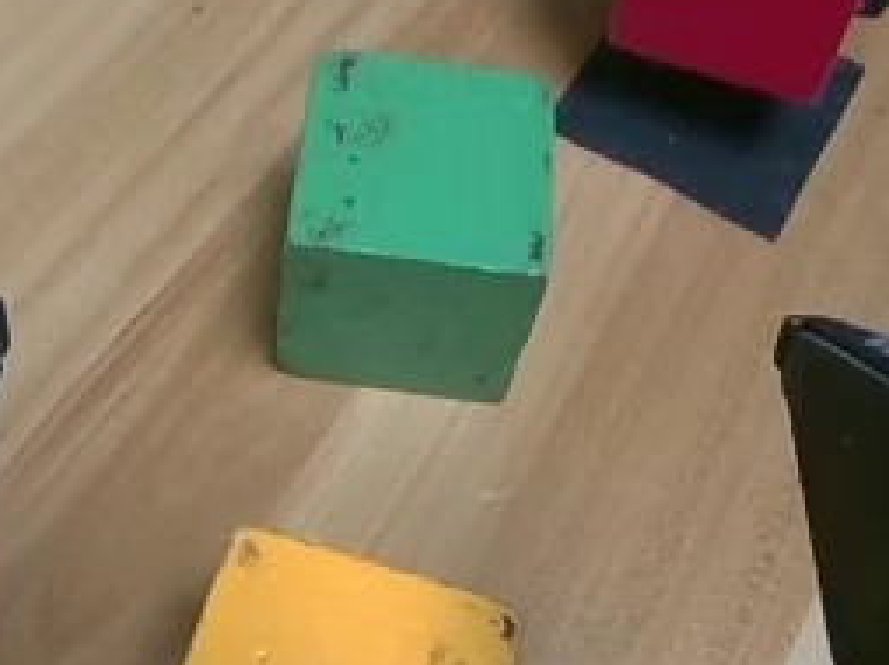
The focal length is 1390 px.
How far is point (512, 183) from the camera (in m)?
0.207
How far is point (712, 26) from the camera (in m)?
0.241
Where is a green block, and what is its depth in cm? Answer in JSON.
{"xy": [418, 253], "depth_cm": 20.0}
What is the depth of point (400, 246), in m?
0.201
